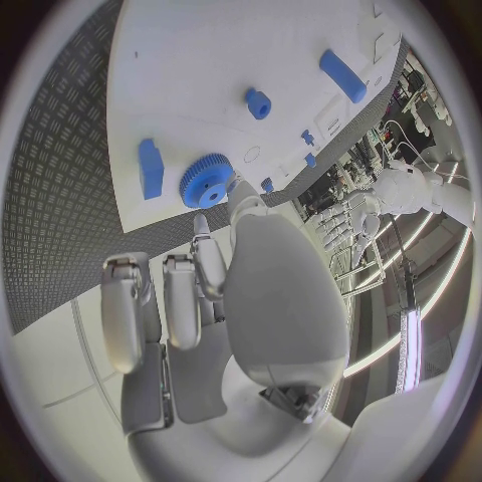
Q: Moving the small blue block @ <151, 166> away from the photo's centre by pulling: which side is the puller on, right or left?
A: Left
Q: The small blue block @ <151, 166> lands on which side, left or right, if the image is flipped side-to-side?
A: Right
